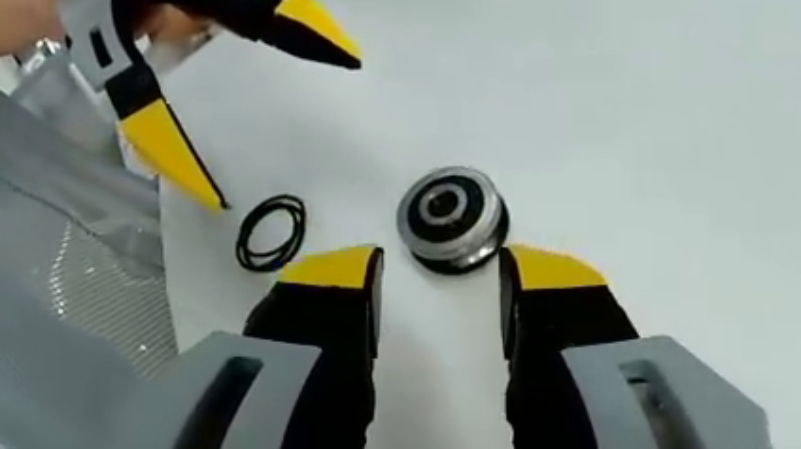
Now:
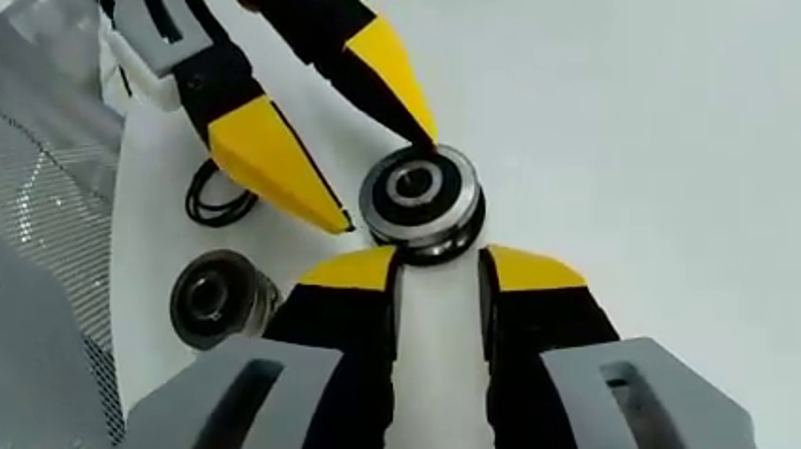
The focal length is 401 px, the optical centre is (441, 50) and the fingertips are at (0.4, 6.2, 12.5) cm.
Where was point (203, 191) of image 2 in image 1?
[250, 240]
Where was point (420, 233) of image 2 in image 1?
[451, 247]
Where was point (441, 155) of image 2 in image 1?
[463, 176]
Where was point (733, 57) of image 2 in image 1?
[719, 32]
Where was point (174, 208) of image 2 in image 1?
[226, 260]
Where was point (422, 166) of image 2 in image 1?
[448, 189]
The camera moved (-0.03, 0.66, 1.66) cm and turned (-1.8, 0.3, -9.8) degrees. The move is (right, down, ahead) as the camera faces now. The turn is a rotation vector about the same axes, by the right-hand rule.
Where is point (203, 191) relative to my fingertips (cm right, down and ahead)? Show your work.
In image 1: (250, 240)
Lens distortion: too large to triangulate
Estimated depth ≈ 16.6 cm
Right of the camera ≈ -11.9 cm
Down from the camera ≈ 7.1 cm
From the fingertips = (right, down, depth) − fingertips = (-11.9, 7.1, 16.6) − (0.4, 6.2, 12.5) = (-12.3, 0.9, 4.1) cm
Would closing now pinch that exact spot? no
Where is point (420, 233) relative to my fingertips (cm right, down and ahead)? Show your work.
In image 1: (451, 247)
Lens distortion: too large to triangulate
Estimated depth ≈ 11.4 cm
Right of the camera ≈ -0.7 cm
Down from the camera ≈ 5.6 cm
From the fingertips = (right, down, depth) − fingertips = (-0.7, 5.6, 11.4) − (0.4, 6.2, 12.5) = (-1.1, -0.6, -1.1) cm
Would closing now pinch that exact spot? yes
